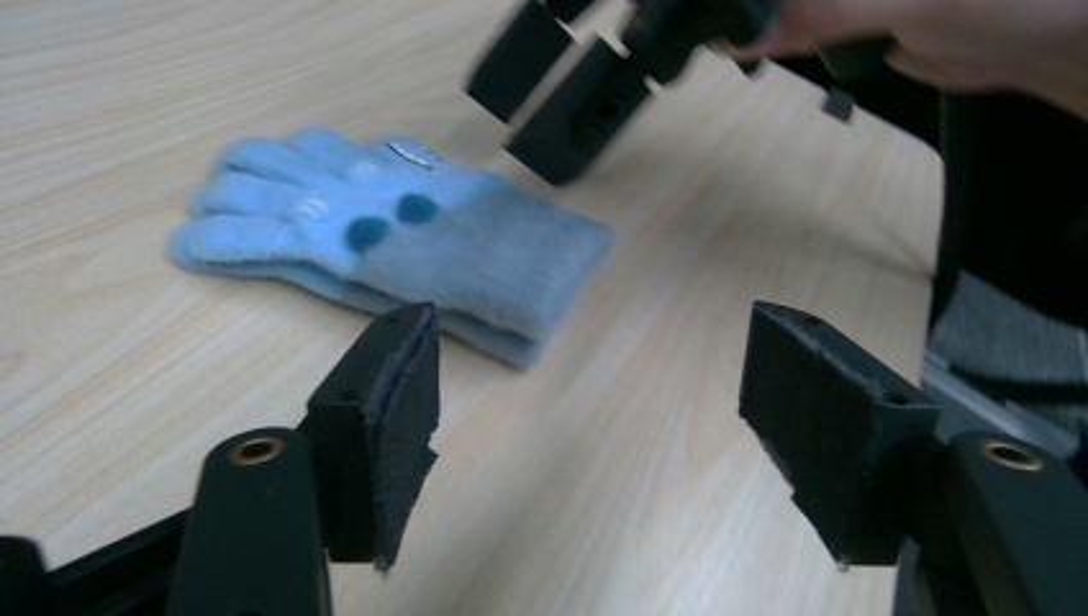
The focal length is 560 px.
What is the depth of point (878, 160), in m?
0.358
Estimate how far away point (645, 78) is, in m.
0.149
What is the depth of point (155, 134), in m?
0.209
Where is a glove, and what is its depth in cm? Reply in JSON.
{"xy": [386, 227], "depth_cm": 17.4}
